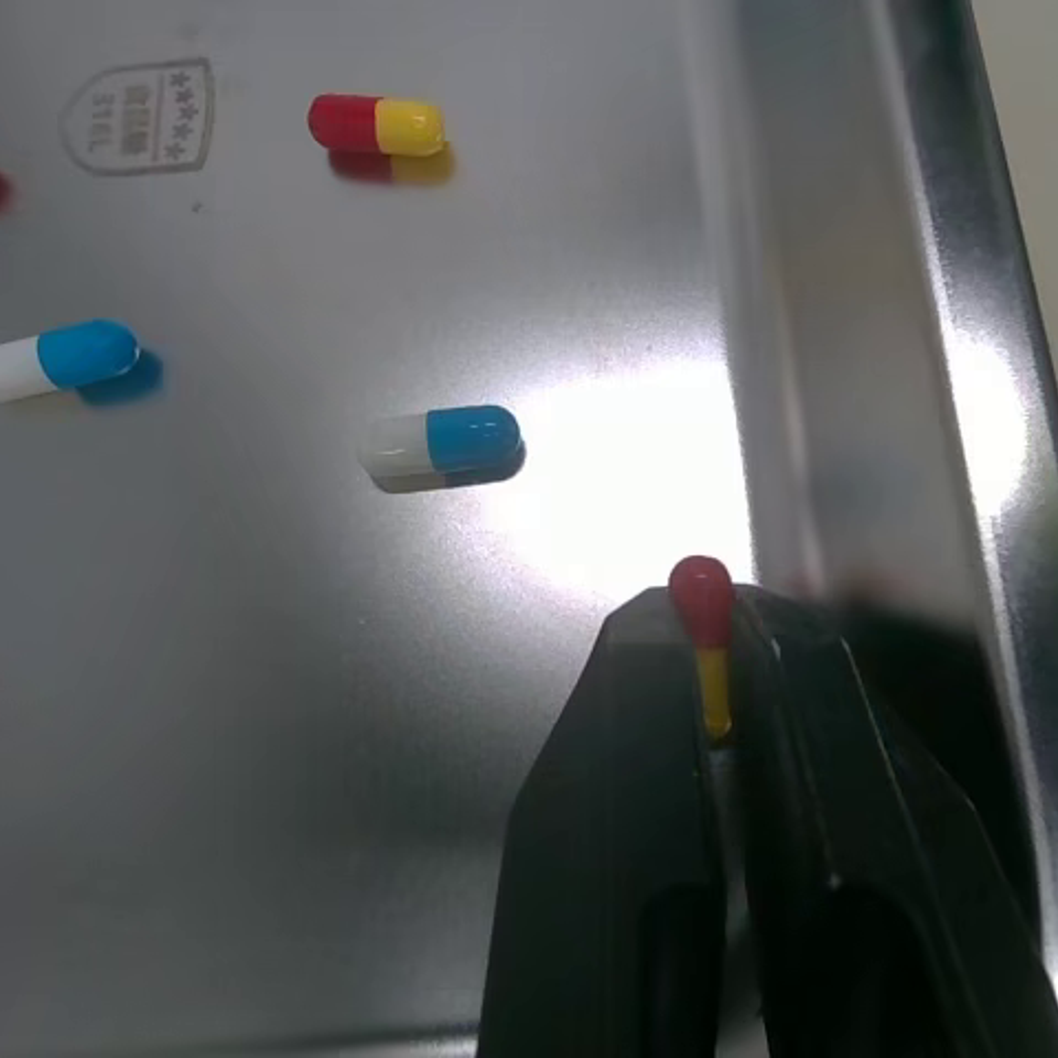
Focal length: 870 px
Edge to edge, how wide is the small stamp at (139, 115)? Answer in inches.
Looks like 1 in.
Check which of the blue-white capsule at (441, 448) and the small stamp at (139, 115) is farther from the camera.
The small stamp, it's more distant.
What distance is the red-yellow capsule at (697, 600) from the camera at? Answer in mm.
The red-yellow capsule at (697, 600) sits about 99 mm away.
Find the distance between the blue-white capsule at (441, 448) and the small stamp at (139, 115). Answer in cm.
It's about 8 cm.
